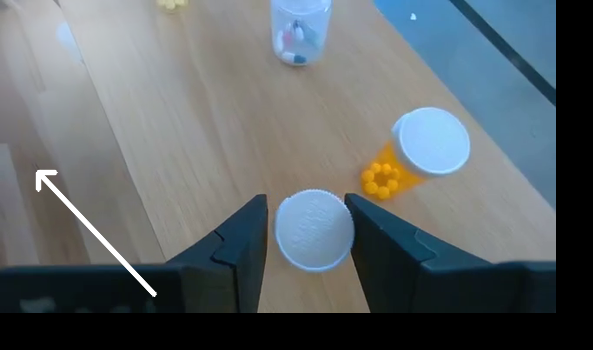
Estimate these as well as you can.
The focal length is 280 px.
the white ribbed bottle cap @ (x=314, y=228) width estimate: 2.6 cm
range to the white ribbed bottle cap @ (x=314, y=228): 9.1 cm
